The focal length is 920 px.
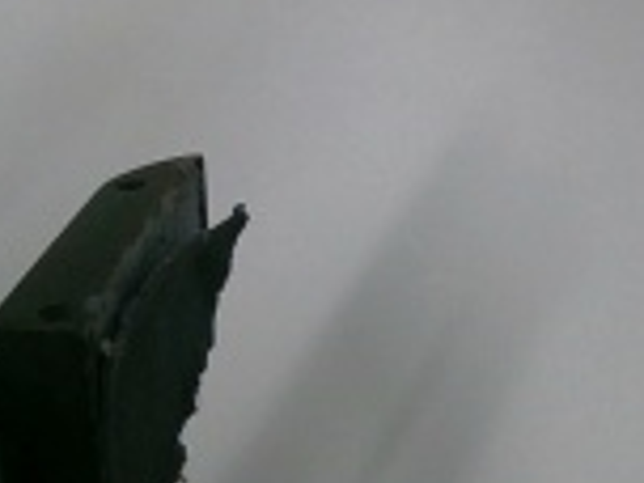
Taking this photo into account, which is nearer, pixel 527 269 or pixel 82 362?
pixel 82 362

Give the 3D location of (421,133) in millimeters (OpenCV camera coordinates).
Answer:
(22, -24, 200)

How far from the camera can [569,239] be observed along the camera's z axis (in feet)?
0.634

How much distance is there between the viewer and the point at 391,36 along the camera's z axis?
20.9cm

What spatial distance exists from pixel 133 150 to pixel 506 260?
8.0 centimetres

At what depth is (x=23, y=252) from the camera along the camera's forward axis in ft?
0.593

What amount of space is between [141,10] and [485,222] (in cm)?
8.9

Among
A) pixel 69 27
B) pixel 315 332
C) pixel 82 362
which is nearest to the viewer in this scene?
pixel 82 362

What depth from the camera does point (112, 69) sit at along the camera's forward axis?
0.648 ft

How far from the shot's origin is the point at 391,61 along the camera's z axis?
0.206 metres

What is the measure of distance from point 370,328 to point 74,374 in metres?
0.114

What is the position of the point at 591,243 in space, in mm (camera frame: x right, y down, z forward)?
(58, 0, 193)

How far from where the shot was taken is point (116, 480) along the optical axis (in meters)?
0.075

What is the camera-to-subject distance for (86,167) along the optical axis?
7.42 inches

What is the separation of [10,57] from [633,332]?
0.142 metres

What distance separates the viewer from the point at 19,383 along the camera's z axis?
7.3 centimetres

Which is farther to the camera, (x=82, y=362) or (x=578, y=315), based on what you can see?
(x=578, y=315)

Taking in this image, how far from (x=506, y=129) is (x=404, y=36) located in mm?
32

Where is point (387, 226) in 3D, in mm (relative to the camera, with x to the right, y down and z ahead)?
(14, -3, 190)

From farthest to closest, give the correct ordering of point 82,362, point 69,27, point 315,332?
point 69,27, point 315,332, point 82,362

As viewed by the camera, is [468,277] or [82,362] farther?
[468,277]

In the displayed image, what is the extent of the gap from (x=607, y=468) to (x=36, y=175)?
12.5 cm

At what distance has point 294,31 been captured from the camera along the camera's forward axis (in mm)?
206
